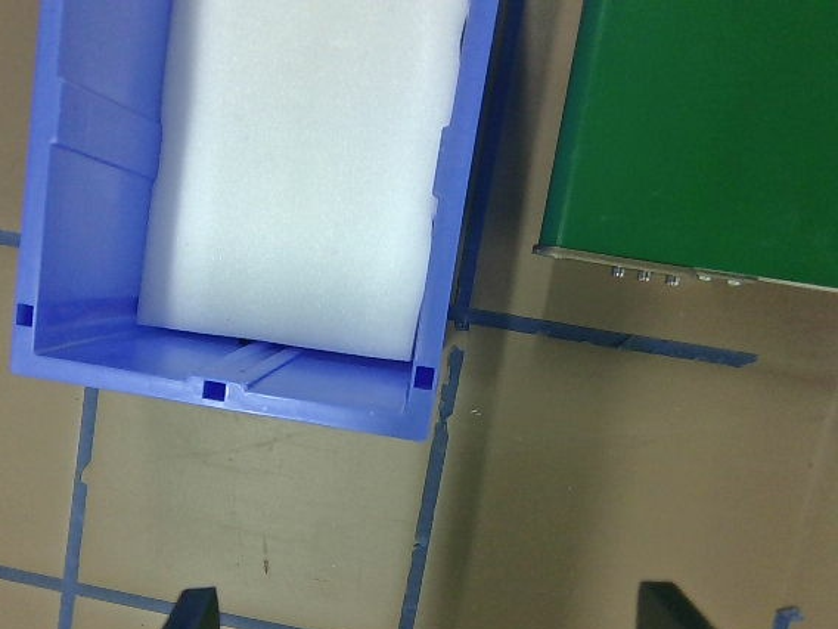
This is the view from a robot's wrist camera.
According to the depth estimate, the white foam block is 40.8 cm from the camera.
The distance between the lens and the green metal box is 34.4 cm.
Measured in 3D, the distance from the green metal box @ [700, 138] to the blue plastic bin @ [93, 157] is 30.8 cm.
